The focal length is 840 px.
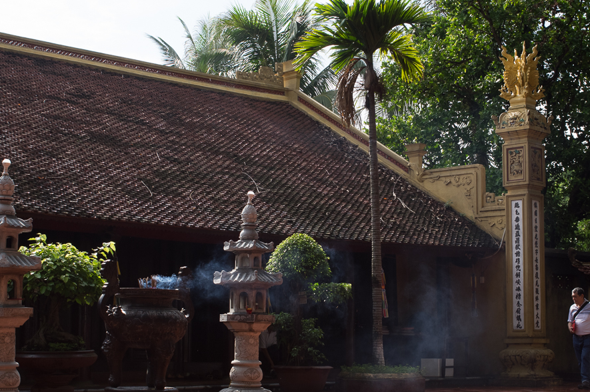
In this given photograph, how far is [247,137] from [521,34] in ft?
24.6

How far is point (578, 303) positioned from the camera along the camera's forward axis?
1293 cm

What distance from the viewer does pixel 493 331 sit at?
16.5 metres

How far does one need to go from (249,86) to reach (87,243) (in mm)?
7496

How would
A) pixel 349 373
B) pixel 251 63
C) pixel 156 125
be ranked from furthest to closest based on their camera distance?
pixel 251 63 → pixel 156 125 → pixel 349 373

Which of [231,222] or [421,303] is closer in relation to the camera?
[231,222]

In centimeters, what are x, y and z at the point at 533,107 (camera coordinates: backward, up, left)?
(-1598, 169, -452)

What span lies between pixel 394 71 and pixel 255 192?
8.49 metres

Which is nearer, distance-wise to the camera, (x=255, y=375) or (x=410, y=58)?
(x=255, y=375)

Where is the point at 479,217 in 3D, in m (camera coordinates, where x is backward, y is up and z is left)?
(-16.91, -0.44, -3.70)

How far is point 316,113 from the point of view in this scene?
1929 centimetres

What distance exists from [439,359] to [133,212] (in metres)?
6.64

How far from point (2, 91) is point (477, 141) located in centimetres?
1222

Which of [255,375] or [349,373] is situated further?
[349,373]

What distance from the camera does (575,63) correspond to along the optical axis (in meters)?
19.7

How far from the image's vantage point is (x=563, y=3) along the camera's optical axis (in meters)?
19.6

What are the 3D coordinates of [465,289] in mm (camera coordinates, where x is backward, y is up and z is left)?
(-16852, -1877, -3406)

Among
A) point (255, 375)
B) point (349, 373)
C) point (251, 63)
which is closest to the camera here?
point (255, 375)

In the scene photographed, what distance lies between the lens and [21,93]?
14.6 meters

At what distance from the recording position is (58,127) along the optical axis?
1398 cm

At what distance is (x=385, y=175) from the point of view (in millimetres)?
17697

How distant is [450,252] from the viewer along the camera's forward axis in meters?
16.0

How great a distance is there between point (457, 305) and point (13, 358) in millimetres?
10587
